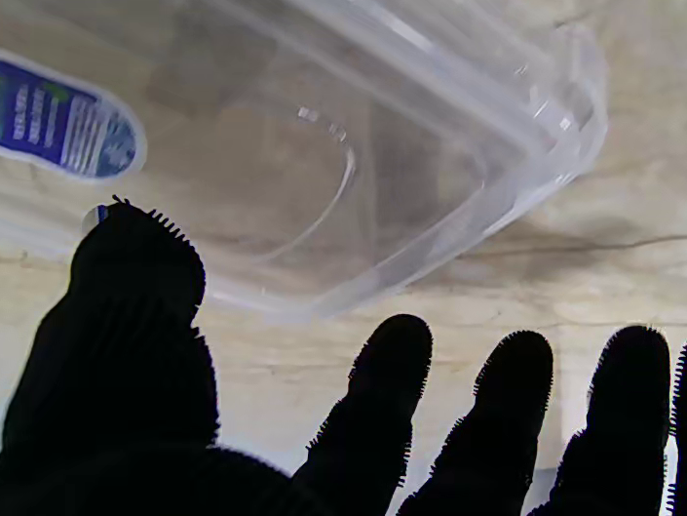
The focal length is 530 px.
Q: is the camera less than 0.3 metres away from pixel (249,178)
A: Yes
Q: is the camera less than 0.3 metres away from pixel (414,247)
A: Yes
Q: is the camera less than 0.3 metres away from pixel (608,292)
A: Yes
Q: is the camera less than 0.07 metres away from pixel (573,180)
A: No
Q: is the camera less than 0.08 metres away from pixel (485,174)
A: No
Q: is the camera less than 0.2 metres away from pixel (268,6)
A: Yes
